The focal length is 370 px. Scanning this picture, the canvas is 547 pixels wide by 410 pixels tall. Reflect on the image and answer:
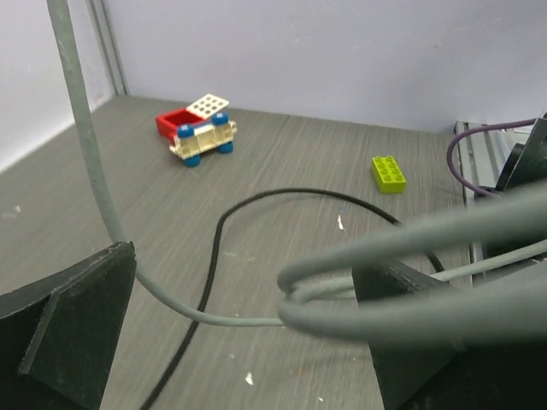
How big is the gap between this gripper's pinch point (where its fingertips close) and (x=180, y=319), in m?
0.252

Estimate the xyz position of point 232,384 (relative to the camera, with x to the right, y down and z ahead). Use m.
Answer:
(-0.036, 0.156, 0.317)

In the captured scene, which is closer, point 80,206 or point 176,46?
point 80,206

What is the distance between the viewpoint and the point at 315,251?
442mm

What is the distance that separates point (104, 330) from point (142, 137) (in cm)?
60.2

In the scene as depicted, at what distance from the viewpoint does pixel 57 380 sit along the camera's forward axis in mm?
86

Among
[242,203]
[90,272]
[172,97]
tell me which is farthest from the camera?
[172,97]

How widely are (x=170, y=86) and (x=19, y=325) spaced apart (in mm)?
807

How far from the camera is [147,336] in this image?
1.151 ft

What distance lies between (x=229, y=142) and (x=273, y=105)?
182 millimetres

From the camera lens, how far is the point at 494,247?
426 millimetres

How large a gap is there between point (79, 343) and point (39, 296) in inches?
0.81

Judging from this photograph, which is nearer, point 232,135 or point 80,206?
point 80,206

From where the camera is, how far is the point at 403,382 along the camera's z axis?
0.340 ft

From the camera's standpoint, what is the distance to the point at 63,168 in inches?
22.92

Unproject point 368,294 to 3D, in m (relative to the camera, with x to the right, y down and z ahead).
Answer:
(0.033, 0.032, 0.133)

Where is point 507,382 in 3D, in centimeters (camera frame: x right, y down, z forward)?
(3.9, 3.0, 6.4)

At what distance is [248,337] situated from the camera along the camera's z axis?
0.353 metres

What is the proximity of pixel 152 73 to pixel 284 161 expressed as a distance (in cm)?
41.5

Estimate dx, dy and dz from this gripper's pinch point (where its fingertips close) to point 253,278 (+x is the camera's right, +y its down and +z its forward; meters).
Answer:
(-0.010, 0.063, 0.260)

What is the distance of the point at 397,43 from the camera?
621mm

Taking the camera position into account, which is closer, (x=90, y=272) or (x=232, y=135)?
(x=90, y=272)

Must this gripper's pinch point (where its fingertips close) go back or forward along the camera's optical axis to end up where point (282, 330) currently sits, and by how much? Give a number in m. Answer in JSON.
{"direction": "forward", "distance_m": 0.210}

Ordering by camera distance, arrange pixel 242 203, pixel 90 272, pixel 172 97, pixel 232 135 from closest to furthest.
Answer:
pixel 90 272 < pixel 242 203 < pixel 232 135 < pixel 172 97

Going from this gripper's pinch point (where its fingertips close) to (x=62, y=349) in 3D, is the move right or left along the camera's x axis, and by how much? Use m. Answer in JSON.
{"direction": "left", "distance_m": 0.040}

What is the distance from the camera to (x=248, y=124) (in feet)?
2.292

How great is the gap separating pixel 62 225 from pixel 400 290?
0.490 m
